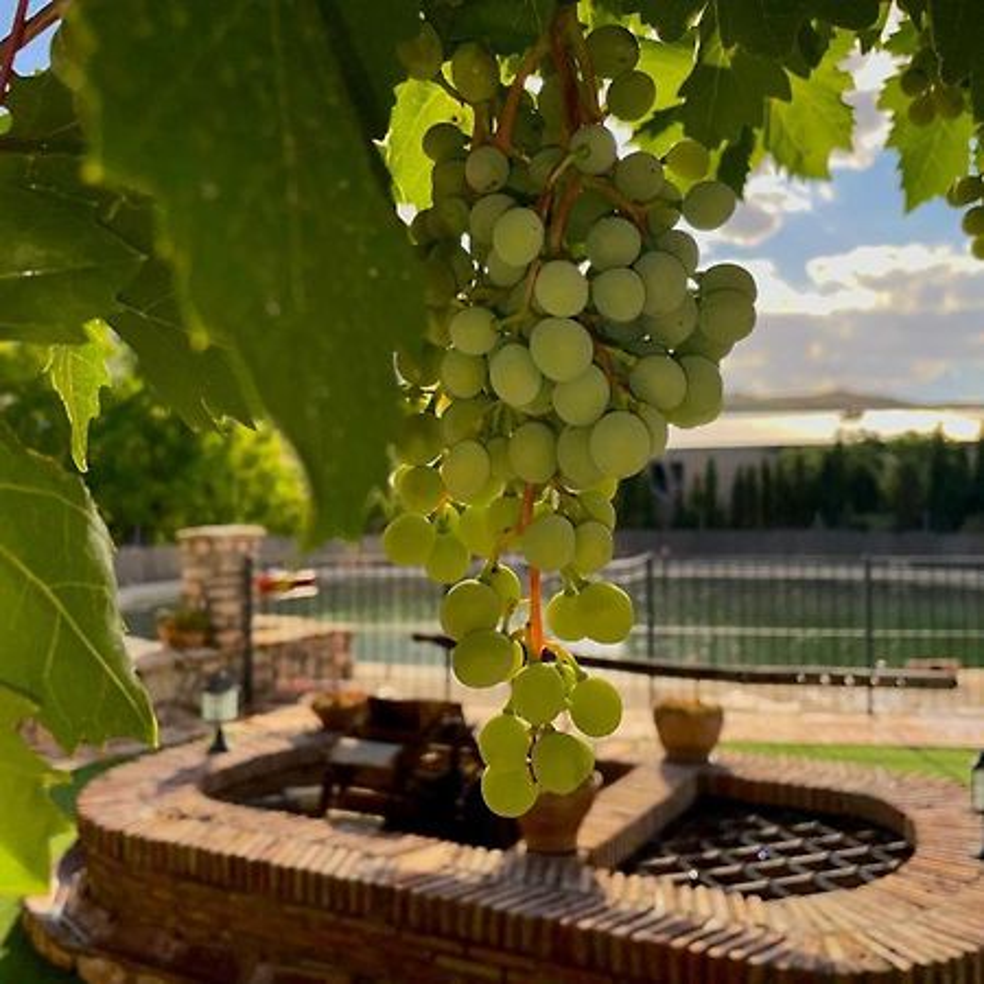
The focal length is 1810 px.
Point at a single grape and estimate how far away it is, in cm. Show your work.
Location: (619, 444)
Opposite edges: (617, 412), (624, 477)
Span in the image = sqrt((624 - 617)^2 + (477 - 412)^2) = 65 px
True span: about 1.6 cm
Distance = focal length * true span / span in the image = 1810 * 1.6 / 65 = 44.6 cm
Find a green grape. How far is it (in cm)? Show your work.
Location: (698, 392)
Opposite edges: (692, 425), (705, 359)
Span in the image = sqrt((705 - 692)^2 + (425 - 359)^2) = 67 px
True span: about 1.7 cm
Distance = focal length * true span / span in the image = 1810 * 1.7 / 67 = 45.9 cm
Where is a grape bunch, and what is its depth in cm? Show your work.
Location: (547, 375)
Opposite edges: (514, 814), (567, 7)
Span in the image = sqrt((567 - 514)^2 + (814 - 7)^2) = 809 px
True span: about 21.3 cm
Distance = focal length * true span / span in the image = 1810 * 21.3 / 809 = 47.7 cm
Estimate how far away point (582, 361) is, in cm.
45.0
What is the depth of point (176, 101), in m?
0.34
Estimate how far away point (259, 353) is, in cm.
33.6
